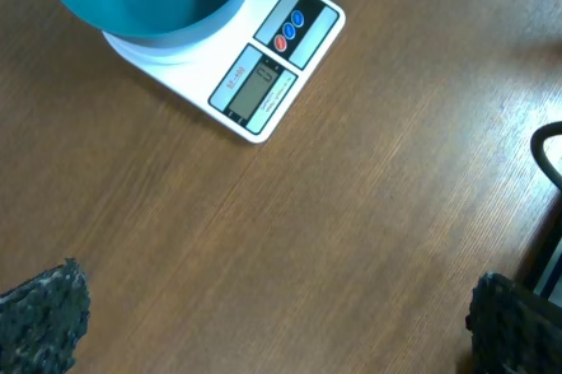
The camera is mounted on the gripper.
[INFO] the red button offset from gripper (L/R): left: 5 mm
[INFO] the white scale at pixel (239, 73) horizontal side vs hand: left
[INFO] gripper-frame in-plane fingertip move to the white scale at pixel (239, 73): left: 43 mm and down: 34 mm
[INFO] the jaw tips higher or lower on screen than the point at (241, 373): higher
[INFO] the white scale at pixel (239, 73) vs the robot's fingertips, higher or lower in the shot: higher
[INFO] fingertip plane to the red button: 314 mm
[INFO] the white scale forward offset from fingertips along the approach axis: 296 mm
